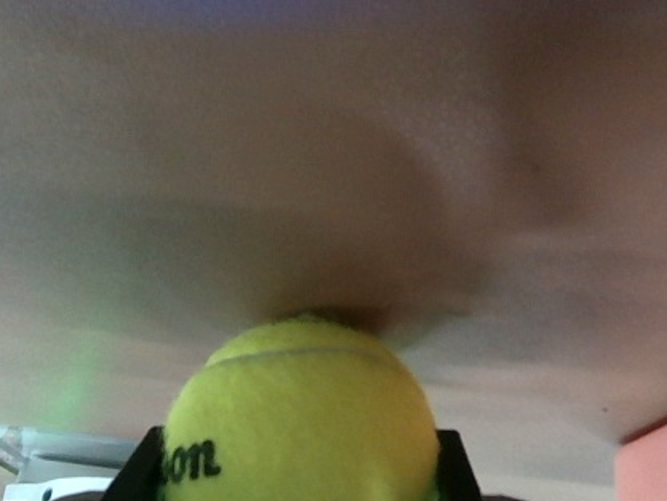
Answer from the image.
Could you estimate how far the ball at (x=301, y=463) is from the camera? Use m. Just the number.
0.118
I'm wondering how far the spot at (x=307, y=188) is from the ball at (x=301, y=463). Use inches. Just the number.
2.1
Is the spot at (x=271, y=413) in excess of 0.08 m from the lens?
yes
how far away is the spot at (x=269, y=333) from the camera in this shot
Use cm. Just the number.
13.6
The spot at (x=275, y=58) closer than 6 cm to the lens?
no
